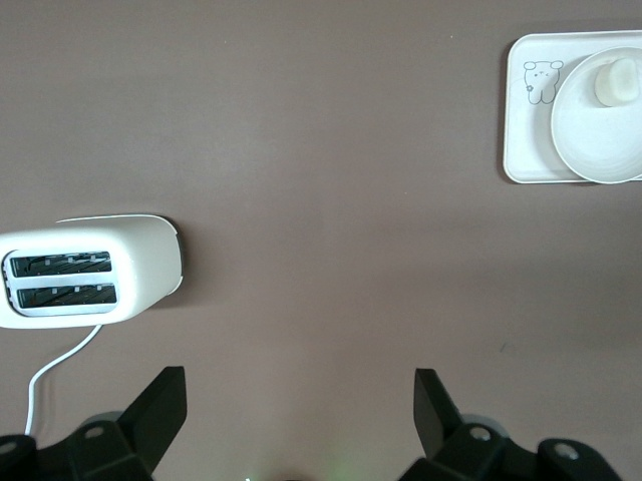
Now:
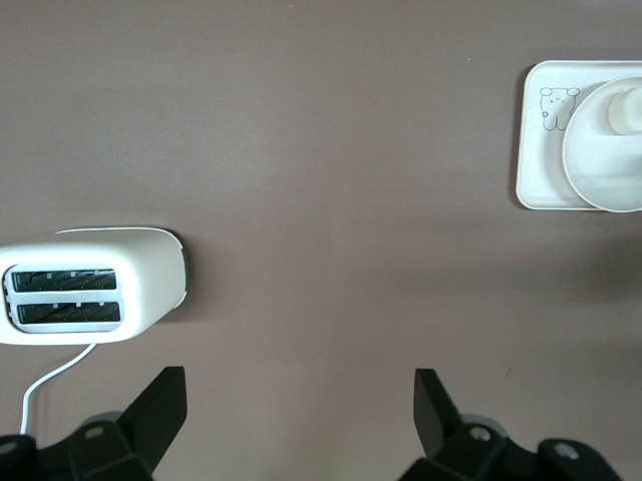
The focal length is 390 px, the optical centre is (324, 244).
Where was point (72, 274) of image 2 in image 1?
[70, 259]
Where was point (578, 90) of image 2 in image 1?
[561, 63]
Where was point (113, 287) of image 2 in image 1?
[109, 269]
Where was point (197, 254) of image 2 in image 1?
[191, 239]
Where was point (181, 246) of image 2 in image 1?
[175, 231]
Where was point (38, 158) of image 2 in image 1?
[34, 151]
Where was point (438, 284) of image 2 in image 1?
[430, 261]
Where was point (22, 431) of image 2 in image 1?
[28, 422]
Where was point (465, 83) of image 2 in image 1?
[449, 61]
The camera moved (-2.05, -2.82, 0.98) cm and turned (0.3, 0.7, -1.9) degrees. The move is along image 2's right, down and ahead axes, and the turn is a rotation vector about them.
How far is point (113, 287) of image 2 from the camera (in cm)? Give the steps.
Same point in image 1: (109, 269)
Lens distortion: small
With the camera's turn undone = (109, 269) rotated by (-0.3, -0.7, 1.9) degrees = (102, 264)
Parallax in y = 264 − 287 = -23 px
Pixels from centre = 264 − 244 = 20 px
Depth = (focal length × move down − pixels from centre × move ahead) / parallax = (390 × (-2.82) − 20 × 0.98) / (-23) = (-1099.8 − 19.6) / (-23) = -1119.4 / (-23) = 48.7 cm
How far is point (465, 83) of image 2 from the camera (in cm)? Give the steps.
Same point in image 1: (449, 61)
Lens distortion: small
With the camera's turn undone = (449, 61) rotated by (-0.3, -0.7, 1.9) degrees = (449, 68)
Parallax in x = 449 − 465 = -16 px
Pixels from centre = 449 − 324 = 125 px
Depth = (focal length × move right − pixels from centre × move ahead) / parallax = (390 × (-2.05) − 125 × 0.98) / (-16) = (-799.5 − 122.5) / (-16) = -922 / (-16) = 57.6 cm
